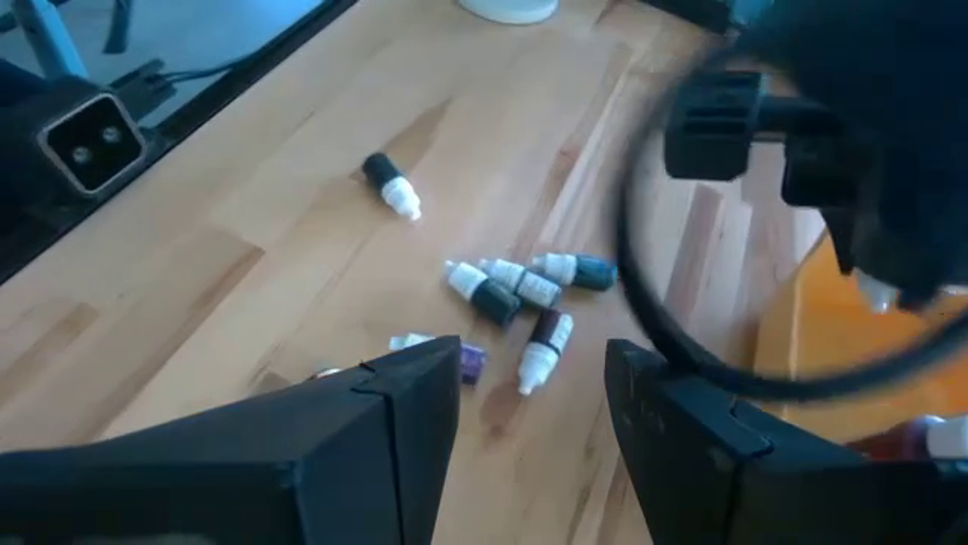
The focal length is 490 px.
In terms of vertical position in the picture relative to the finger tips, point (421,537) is further down.
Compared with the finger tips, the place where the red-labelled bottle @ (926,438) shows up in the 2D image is lower.
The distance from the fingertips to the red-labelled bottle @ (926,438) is 19 cm.
